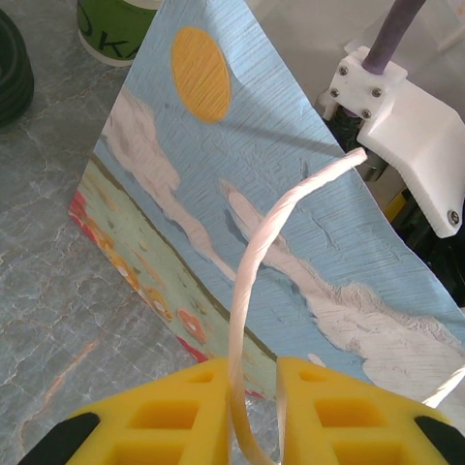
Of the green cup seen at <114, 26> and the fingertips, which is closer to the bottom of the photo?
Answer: The fingertips are closer to the bottom edge than the green cup seen at <114, 26>.
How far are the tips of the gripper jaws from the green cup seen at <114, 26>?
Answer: It's 0.326 m.
